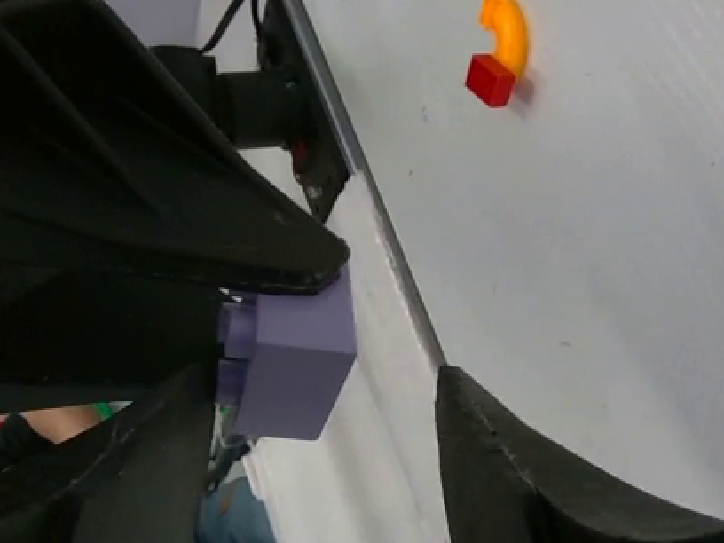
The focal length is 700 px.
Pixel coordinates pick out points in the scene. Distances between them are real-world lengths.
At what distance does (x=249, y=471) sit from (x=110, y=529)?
0.94 meters

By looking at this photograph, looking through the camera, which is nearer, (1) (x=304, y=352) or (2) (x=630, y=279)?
(1) (x=304, y=352)

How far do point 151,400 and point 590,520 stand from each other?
7.5 cm

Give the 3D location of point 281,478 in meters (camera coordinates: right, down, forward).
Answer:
(-0.101, 0.258, 0.861)

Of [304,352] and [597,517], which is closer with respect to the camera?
[597,517]

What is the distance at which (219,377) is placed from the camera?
0.14 metres

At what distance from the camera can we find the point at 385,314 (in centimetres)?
49.1

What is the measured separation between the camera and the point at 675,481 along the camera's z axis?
0.28 m

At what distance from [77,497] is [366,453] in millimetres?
538

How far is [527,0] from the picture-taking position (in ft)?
1.04

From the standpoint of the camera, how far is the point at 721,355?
248mm

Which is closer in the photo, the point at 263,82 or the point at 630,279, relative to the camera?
the point at 630,279

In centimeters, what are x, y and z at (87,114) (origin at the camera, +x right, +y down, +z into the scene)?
(-5.6, -3.2, 14.1)

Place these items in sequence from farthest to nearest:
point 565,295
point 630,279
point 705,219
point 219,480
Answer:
point 219,480 → point 565,295 → point 630,279 → point 705,219

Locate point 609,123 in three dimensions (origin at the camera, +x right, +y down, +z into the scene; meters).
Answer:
(0.099, -0.059, 0.282)

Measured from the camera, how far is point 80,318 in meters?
0.15

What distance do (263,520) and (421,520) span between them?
54.0 centimetres

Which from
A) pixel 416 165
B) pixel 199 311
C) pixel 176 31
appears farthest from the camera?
pixel 176 31

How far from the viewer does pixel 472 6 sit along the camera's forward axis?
0.36 meters

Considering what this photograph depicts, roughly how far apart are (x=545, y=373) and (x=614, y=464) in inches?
2.15

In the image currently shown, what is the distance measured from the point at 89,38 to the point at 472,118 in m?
0.25

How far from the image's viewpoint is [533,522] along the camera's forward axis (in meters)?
0.07

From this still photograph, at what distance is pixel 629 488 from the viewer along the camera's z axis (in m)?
0.09
